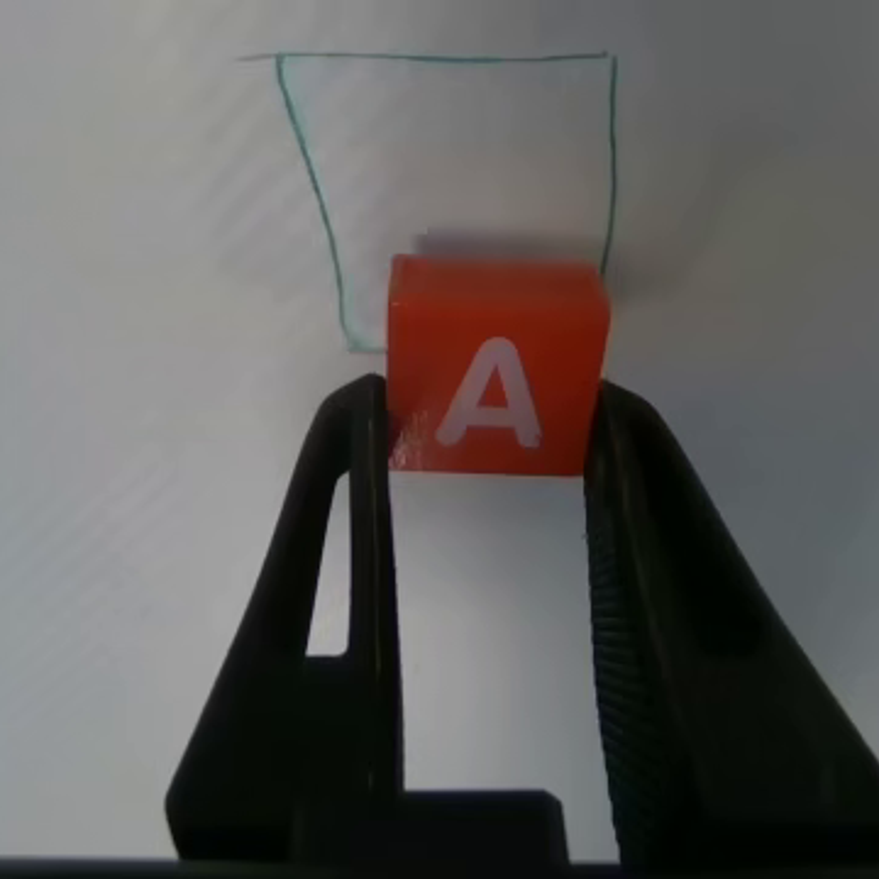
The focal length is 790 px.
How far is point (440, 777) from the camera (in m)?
0.210
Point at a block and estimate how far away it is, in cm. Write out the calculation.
Location: (501, 321)
Edges: (386, 362), (599, 369)
Size in the image = sqrt((599 - 386)^2 + (369 - 362)^2) = 213 px
Actual size: about 3.0 cm
Depth = focal length * actual size / size in the image = 790 * 3.0 / 213 = 11.1 cm
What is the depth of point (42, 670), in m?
0.192
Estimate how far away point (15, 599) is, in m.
0.179
